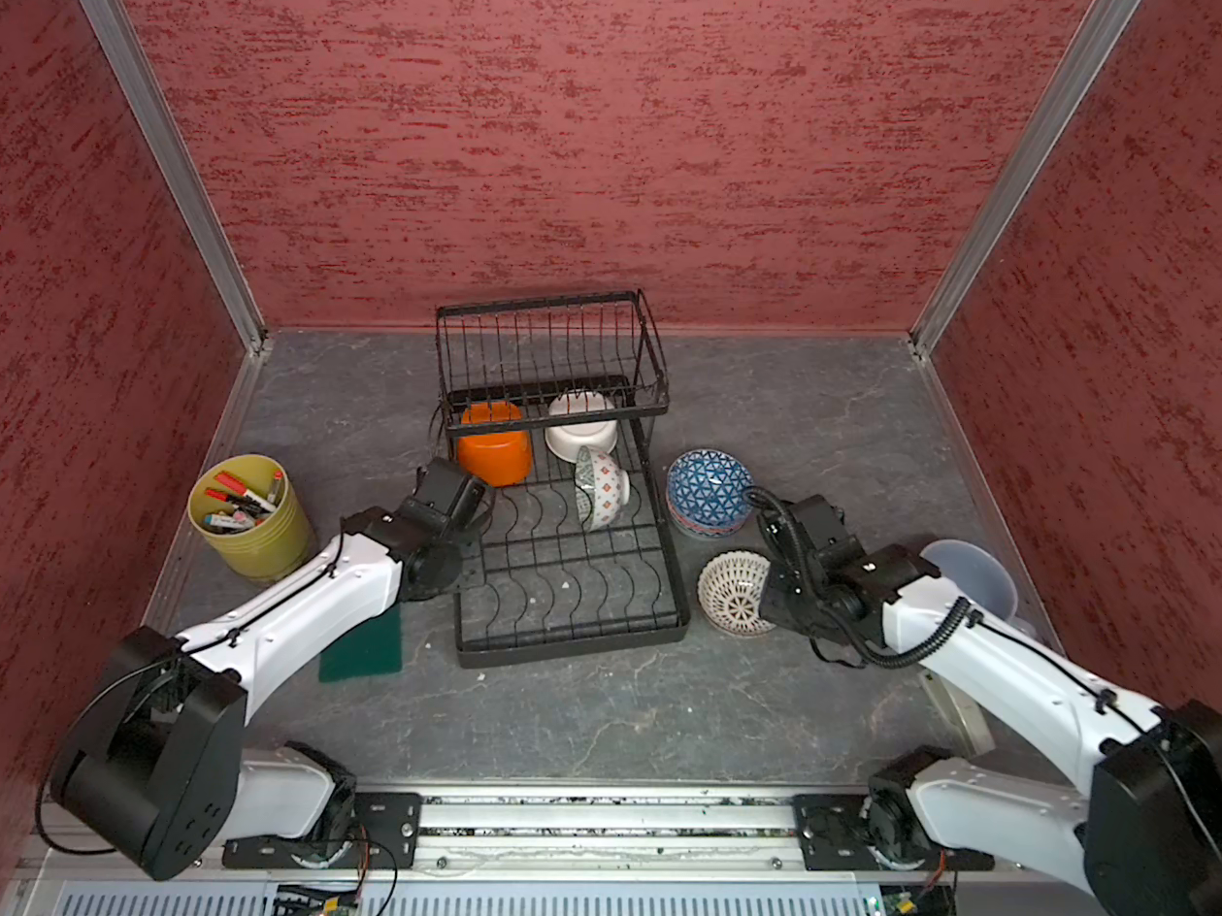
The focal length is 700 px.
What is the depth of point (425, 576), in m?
0.628
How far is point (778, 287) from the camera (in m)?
1.201
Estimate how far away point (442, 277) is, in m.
1.174
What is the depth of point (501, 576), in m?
0.944
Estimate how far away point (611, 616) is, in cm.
91.0
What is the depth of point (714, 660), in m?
0.880
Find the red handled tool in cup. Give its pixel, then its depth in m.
(244, 507), 0.906 m
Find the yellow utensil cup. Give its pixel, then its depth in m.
(247, 505), 0.902 m
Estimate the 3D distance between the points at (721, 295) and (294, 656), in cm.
92.1
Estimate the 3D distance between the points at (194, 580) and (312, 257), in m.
0.526
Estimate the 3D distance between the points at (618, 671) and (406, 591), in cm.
36.0
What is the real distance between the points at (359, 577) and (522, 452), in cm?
45.4
